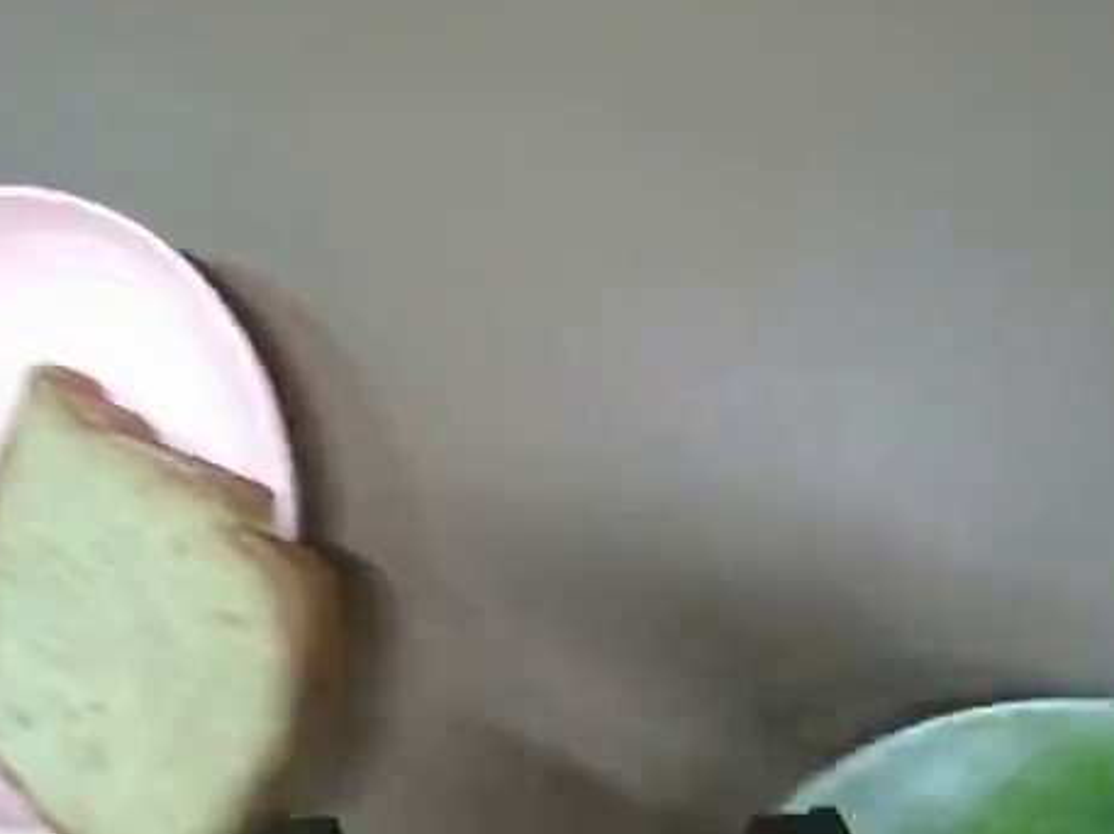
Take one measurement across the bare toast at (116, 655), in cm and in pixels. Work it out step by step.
Real size ≈ 11.2 cm
Opposite edges: (27, 801), (229, 473)
Size in pixels = √((229 − 27)² + (801 − 473)²) = 385 px
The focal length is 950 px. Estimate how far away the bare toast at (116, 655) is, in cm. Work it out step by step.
Distance = focal length × real size ÷ size in pixels = 950 × 11.2 ÷ 385 = 27.6 cm
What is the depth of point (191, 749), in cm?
24.8
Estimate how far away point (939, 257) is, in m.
0.252
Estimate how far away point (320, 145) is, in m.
0.288
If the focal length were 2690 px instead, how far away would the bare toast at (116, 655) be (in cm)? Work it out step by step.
Distance = focal length × real size ÷ size in pixels = 2690 × 11.2 ÷ 385 = 78.3 cm
